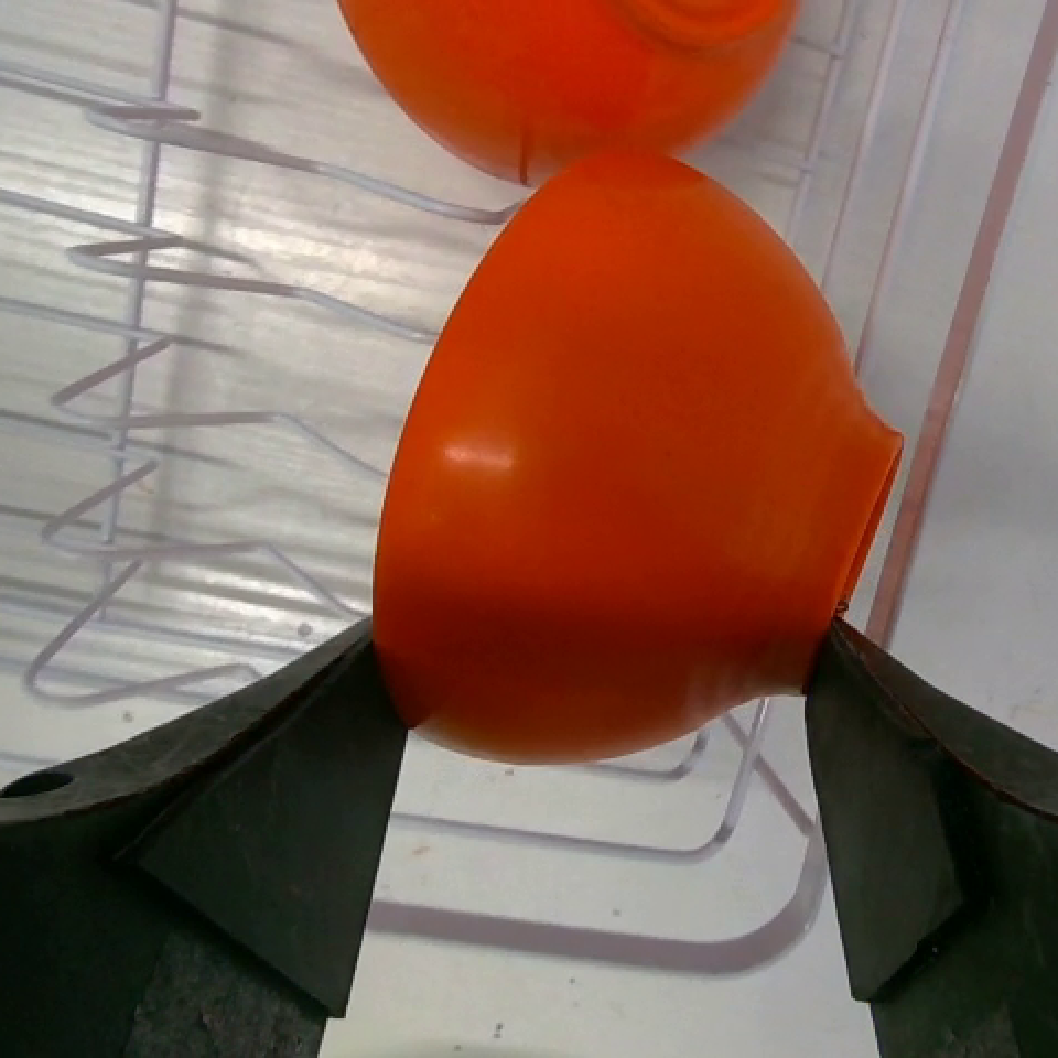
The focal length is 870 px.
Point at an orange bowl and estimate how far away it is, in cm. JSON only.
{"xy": [523, 87], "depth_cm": 17.0}
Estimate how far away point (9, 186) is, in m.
0.241
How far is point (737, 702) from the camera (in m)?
0.137
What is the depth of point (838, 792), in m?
0.125
